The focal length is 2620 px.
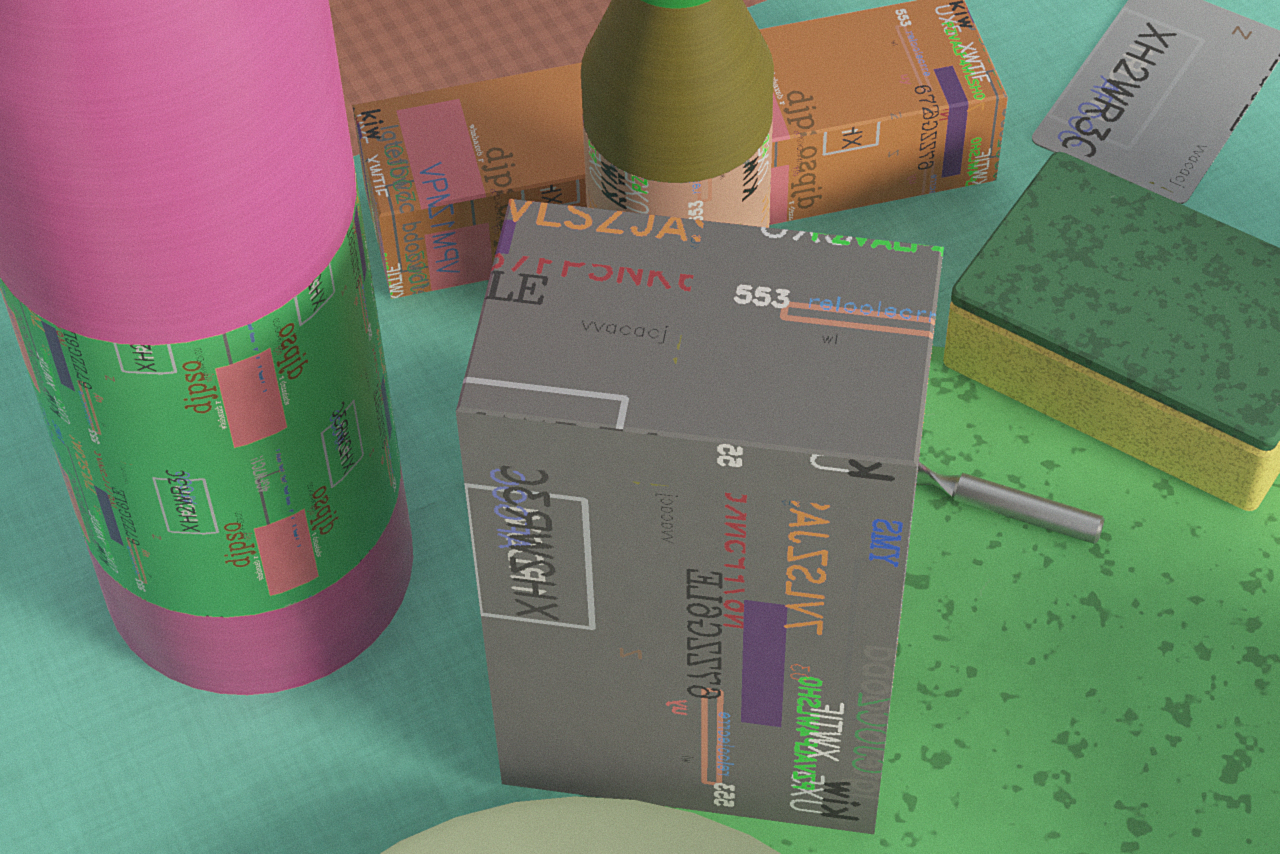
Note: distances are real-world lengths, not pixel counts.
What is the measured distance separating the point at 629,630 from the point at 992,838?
0.128 meters

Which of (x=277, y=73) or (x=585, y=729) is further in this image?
(x=585, y=729)

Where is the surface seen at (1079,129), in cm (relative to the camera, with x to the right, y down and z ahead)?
(14.0, -9.5, 83.8)

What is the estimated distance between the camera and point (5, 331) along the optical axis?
79.7cm

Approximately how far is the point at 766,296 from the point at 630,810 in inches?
6.23

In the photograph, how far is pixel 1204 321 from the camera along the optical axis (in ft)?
2.437

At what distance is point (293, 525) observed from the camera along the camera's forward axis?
0.663m

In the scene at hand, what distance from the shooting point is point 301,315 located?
609 mm

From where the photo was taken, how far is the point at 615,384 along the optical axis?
567 mm

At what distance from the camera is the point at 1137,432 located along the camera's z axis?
0.748 meters

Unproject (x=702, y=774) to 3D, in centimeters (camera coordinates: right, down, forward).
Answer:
(1.6, 9.0, 67.6)

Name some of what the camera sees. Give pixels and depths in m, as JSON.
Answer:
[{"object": "box", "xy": [831, 136], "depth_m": 0.790}]

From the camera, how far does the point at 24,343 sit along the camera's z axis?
0.624m

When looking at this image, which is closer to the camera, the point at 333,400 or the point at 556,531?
the point at 556,531

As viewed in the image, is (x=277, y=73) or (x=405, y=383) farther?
(x=405, y=383)

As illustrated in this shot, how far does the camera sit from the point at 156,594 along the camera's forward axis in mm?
685

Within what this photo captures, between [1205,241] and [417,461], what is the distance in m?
0.238

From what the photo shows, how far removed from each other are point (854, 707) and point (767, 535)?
73mm
